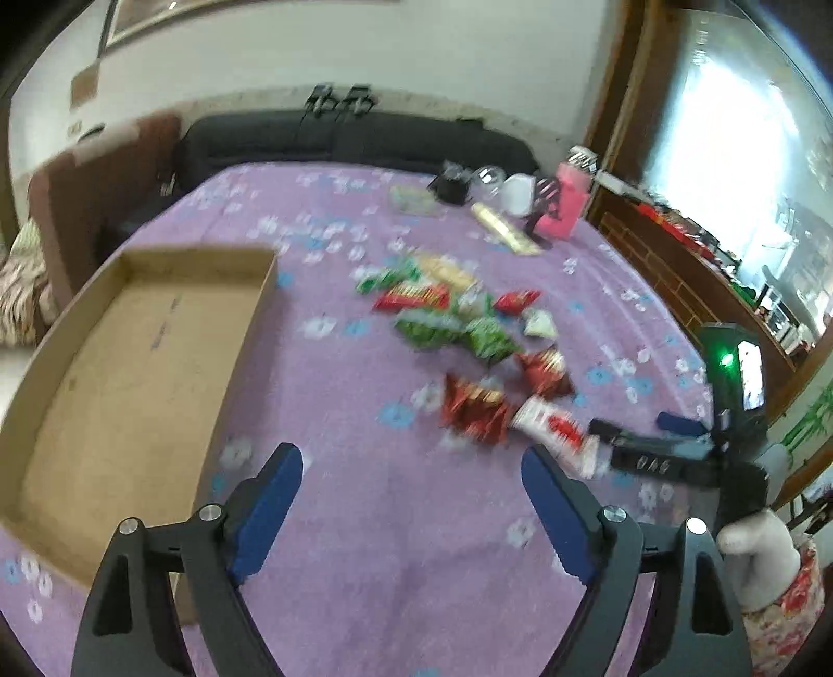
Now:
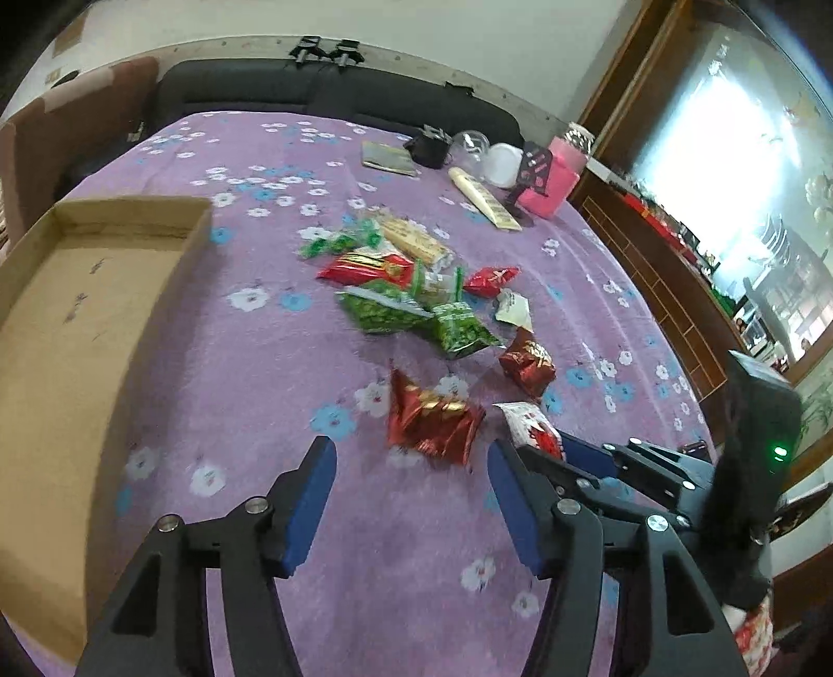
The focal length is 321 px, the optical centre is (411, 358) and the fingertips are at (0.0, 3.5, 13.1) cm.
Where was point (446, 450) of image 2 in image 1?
[488, 433]
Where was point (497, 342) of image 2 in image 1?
[522, 350]
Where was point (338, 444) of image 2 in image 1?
[400, 433]
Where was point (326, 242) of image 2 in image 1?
[375, 280]
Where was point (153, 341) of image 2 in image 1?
[243, 362]
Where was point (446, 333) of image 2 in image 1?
[478, 343]
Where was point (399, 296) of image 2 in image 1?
[440, 317]
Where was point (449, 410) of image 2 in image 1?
[488, 402]
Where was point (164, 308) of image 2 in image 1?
[249, 337]
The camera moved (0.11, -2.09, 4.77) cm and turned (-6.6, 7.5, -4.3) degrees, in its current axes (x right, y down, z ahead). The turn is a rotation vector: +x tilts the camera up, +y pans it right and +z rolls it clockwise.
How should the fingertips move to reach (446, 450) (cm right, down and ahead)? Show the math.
Match in image 1: (488, 433)
Lens distortion: small
With the camera's turn undone = (488, 433) rotated by (6.6, -7.5, 4.3) degrees = (439, 397)
Shift in y = 397 − 450 = -53 px
Pixels from centre = 397 − 358 = 39 px
Depth = (focal length × move down − pixels from centre × move ahead) / shift = (321 × (-2.09) − 39 × 4.77) / (-53) = (-670.89 − 186.03) / (-53) = -856.92 / (-53) = 16.2 cm
Right of the camera ≈ 1.9 cm
Down from the camera ≈ 4.8 cm
Offset = (right, down, depth) − fingertips = (1.9, 4.8, 16.2) − (0.0, 3.5, 13.1) = (1.9, 1.3, 3.1) cm
Is that point where the fingertips would close? no
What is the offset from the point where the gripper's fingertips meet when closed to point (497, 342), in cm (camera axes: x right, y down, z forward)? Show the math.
Match in image 1: (522, 350)
Lens distortion: small
With the camera's turn undone = (522, 350) rotated by (6.6, -7.5, 4.3) degrees = (479, 320)
Shift in y = 320 − 342 = -22 px
Pixels from centre = 320 − 358 = -38 px
Depth = (focal length × move down − pixels from centre × move ahead) / shift = (321 × (-2.09) − (-38) × 4.77) / (-22) = (-670.89 − (-181.26)) / (-22) = -489.63 / (-22) = 22.3 cm
Right of the camera ≈ 6.2 cm
Down from the camera ≈ -1.2 cm
Offset = (right, down, depth) − fingertips = (6.2, -1.2, 22.3) − (0.0, 3.5, 13.1) = (6.2, -4.7, 9.2) cm
Is that point where the fingertips would close? no
